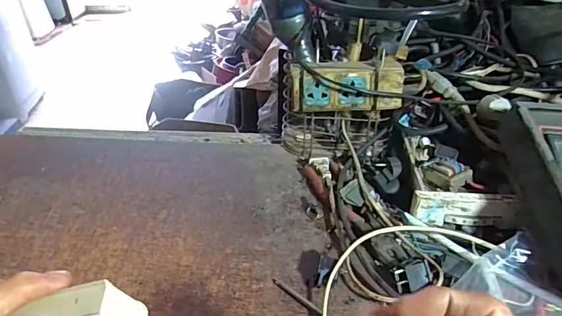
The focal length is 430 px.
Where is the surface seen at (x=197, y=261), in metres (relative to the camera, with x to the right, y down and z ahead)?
(-0.086, 0.106, 0.439)

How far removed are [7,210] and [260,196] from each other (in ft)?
0.951

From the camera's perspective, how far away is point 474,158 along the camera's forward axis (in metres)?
0.548

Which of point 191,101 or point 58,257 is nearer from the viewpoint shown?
point 58,257

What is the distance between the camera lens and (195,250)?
1.482 feet

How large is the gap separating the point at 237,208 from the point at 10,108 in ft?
7.140

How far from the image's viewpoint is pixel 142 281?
0.414 metres

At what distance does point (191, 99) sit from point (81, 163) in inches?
66.74

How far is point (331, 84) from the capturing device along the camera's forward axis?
0.516m

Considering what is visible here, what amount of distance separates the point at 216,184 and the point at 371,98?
0.222 metres

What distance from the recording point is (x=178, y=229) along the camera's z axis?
476 mm

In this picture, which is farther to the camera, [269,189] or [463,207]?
[269,189]

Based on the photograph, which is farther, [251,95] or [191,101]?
[191,101]

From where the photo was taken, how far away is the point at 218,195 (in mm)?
528

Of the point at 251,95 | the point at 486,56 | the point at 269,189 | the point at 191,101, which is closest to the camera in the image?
the point at 269,189

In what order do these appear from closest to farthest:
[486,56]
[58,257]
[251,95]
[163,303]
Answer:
[163,303]
[58,257]
[486,56]
[251,95]

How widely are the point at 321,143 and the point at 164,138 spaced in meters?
0.241

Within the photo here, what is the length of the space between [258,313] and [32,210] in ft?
0.962

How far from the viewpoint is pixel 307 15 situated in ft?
1.805

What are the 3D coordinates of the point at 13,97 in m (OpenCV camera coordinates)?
(-1.369, -0.311, 2.190)

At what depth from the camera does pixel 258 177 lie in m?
0.561

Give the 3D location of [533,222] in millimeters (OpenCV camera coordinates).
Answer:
(250, 64, 425)

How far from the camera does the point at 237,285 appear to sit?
41.5 centimetres
